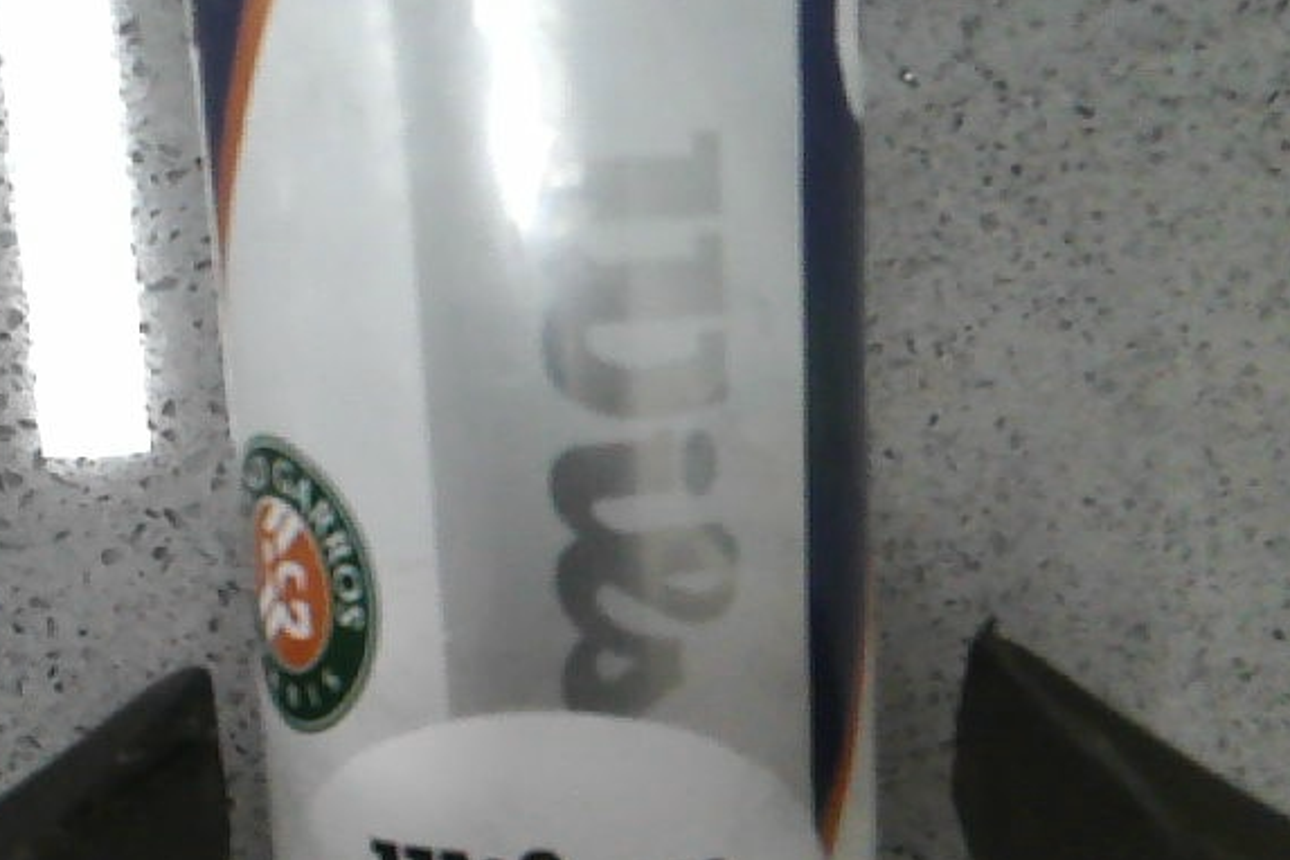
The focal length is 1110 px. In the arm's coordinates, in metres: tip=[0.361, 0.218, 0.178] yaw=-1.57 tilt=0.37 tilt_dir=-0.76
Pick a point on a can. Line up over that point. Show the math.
Can: at (541, 176)
Going straight down, the gripper lands at: (599, 737)
Offset right in the image ~ -0.011 m
Offset up in the image ~ 0.053 m
Image right, in the arm's axes = (cos(yaw), sin(yaw)) = (cos(-1.57), sin(-1.57)) = (0.001, -1.000)
Image up, in the arm's axes = (-sin(yaw), cos(yaw)) = (1.000, 0.001)
Move = offset right * image right + offset up * image up = -0.011 * (0.001, -1.000) + 0.053 * (1.000, 0.001) = (0.053, 0.011) m
New position = tip + move = (0.361, 0.218) + (0.053, 0.011) = (0.414, 0.229) m
Distance to move = sqrt(0.053**2 + 0.011**2) = 0.054 m
Already lined up (within 0.02 m)? 0.054 >= 0.02, so no
